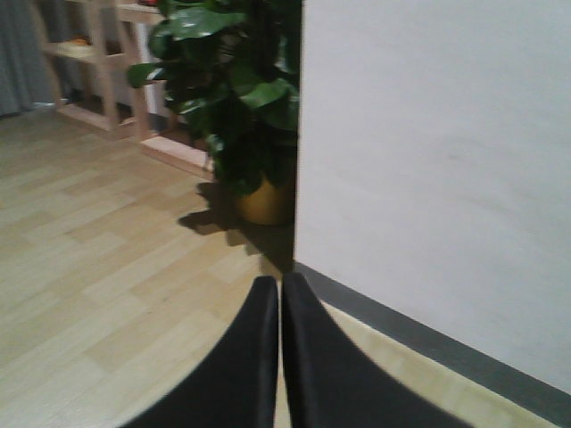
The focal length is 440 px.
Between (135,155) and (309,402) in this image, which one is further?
(135,155)

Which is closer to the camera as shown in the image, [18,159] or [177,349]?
[177,349]

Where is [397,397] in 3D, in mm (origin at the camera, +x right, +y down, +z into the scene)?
(18, 30, 66)

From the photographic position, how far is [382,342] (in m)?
1.350

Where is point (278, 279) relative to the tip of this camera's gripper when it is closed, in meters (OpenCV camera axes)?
(0.013, 0.273, 1.484)

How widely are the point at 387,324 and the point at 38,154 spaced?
216.3cm

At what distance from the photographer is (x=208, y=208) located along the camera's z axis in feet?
6.722

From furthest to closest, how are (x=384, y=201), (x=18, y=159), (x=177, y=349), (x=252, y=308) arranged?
1. (x=18, y=159)
2. (x=177, y=349)
3. (x=384, y=201)
4. (x=252, y=308)

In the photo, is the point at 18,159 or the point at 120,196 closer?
the point at 120,196

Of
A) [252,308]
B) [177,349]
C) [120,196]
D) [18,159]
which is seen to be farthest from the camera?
[18,159]

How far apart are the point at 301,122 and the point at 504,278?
0.662m

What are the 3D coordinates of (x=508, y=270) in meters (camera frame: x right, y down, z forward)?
(0.543, 0.174, 1.042)

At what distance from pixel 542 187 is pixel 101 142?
2.447 m

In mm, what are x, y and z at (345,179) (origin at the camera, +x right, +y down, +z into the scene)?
(199, -46, 1250)

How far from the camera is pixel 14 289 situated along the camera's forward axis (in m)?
1.532

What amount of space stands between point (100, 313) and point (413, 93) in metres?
1.154

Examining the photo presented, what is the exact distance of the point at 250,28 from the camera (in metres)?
1.505

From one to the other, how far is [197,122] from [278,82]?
325mm

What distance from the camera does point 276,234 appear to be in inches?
73.15

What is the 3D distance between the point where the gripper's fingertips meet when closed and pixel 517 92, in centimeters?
94.8

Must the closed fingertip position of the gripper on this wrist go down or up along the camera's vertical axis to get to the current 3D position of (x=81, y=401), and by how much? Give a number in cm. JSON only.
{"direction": "down", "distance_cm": 50.1}

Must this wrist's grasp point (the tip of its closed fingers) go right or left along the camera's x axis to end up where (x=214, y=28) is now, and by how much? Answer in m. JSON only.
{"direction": "left", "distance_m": 0.186}

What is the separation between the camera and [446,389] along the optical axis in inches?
47.43

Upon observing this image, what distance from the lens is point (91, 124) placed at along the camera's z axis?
2.816 m

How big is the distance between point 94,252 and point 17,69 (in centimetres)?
201.1

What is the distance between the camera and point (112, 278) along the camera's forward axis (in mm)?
1590

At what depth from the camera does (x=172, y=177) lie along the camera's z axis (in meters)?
2.319
